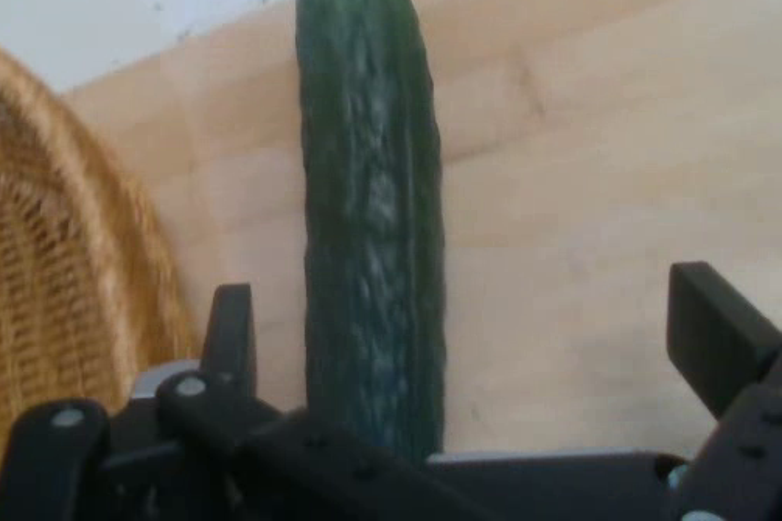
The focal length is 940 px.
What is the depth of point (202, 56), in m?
0.337
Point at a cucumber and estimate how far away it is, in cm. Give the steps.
Position in the image: (369, 210)
Edge pixels: (304, 191), (440, 187)
Size in the image = √((440 - 304)² + (191 - 187)²) = 136 px
Physical size ≈ 3.8 cm
Distance from the camera = focal length · physical size / size in the image = 940 · 3.8 / 136 = 26.3 cm
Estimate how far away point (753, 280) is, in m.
0.253
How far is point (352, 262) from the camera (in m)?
0.253
